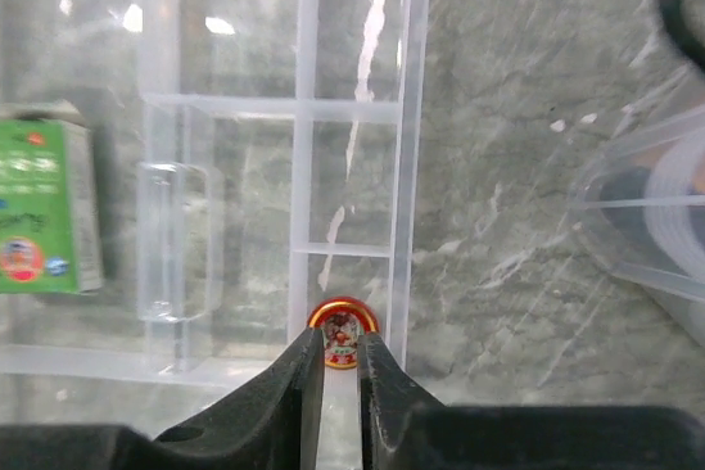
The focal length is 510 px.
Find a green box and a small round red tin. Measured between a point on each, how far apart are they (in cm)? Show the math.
Green box: pixel (35, 193), depth ≈ 16.1 cm
Small round red tin: pixel (343, 319), depth ≈ 17.6 cm
Offset across the image ≈ 10.8 cm
Depth offset = 17.6 - 16.1 = 1.5 cm
Distance = √(offset across the image² + depth offset²) = √(10.8² + 1.5²) = 10.9 cm
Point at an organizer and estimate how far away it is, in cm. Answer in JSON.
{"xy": [249, 104], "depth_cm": 17.8}
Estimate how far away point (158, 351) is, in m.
0.192
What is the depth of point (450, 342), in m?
0.186
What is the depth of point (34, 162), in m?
0.160
